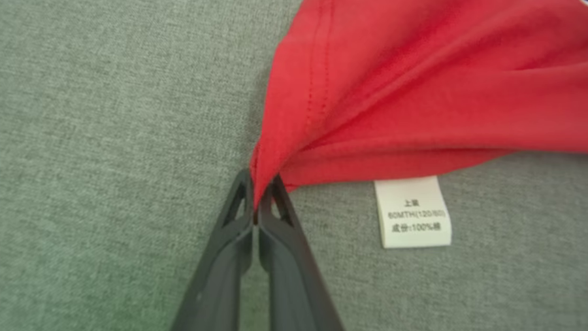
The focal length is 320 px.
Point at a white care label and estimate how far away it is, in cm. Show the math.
Pixel: (415, 224)
Endpoints: (410, 178), (416, 247)
Span in the image = √((416 - 410)² + (247 - 178)²) = 69 px
Actual span ≈ 2.4 cm
Distance from the camera = focal length × actual span / span in the image = 320 × 2.4 / 69 = 11.1 cm
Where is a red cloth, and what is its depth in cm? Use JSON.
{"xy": [473, 49], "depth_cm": 13.0}
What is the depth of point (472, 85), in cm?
12.6
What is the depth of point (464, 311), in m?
0.100
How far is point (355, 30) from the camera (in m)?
0.116
